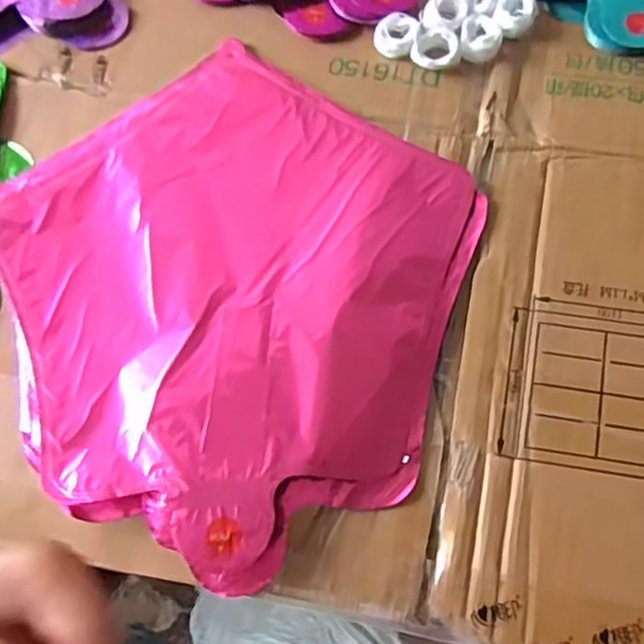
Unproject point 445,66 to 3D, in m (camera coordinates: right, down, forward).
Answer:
(0.071, -0.142, 0.377)

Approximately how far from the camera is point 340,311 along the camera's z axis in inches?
12.71

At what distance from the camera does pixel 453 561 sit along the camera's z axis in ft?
0.943

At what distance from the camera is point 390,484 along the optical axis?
30.3 cm

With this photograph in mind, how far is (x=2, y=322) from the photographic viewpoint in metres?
0.359

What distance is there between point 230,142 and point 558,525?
0.842 ft

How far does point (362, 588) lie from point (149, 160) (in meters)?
0.245

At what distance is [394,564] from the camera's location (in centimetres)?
29.2

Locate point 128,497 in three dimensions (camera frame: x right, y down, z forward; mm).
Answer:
(-84, 79, 307)

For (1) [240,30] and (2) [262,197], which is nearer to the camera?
(2) [262,197]

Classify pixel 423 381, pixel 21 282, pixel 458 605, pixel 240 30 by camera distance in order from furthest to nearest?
pixel 240 30
pixel 21 282
pixel 423 381
pixel 458 605

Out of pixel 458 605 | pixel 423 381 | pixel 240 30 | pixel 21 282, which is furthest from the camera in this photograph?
pixel 240 30

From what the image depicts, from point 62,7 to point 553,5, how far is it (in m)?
0.289

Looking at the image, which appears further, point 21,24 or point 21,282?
point 21,24

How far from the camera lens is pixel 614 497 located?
11.14 inches

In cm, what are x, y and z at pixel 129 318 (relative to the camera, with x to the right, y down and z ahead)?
(-9.2, -0.1, 34.3)

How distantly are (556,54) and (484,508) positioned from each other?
25.5 centimetres

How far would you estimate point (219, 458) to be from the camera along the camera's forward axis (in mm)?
304

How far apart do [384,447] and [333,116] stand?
0.593 feet

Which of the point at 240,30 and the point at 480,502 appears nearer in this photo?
the point at 480,502

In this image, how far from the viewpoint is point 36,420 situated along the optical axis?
329 mm

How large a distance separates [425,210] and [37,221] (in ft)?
0.659

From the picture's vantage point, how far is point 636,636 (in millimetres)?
263
